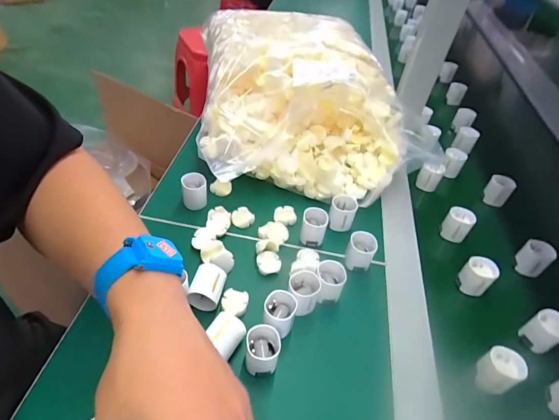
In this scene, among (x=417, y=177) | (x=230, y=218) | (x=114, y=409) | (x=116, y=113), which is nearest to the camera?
(x=114, y=409)

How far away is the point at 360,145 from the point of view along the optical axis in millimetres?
530

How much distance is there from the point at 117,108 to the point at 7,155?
75.5 centimetres

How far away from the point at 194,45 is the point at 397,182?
3.941 feet

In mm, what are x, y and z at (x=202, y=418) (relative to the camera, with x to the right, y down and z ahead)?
(-39, 106, 185)

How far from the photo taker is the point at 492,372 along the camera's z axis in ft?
1.093

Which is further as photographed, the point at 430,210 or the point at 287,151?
the point at 430,210

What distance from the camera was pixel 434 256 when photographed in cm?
51.1

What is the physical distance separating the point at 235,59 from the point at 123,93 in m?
0.530

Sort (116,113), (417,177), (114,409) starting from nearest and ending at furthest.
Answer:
(114,409), (417,177), (116,113)

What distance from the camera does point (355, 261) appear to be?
404 mm

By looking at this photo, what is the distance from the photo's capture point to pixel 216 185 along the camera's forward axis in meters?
0.478

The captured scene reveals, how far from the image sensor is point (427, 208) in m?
0.610

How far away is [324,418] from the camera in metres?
0.429

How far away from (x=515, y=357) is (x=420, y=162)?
238mm

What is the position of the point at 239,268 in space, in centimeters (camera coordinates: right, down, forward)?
(-4.3, 6.3, 39.5)

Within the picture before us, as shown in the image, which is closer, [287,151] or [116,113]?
[287,151]

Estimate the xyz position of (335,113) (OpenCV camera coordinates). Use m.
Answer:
(0.077, -0.134, 0.515)

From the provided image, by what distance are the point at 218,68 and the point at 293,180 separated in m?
0.182

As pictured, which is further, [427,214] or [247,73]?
[427,214]

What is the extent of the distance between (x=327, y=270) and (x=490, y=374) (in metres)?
0.169

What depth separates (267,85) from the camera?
1.555ft

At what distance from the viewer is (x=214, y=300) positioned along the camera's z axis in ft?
1.129
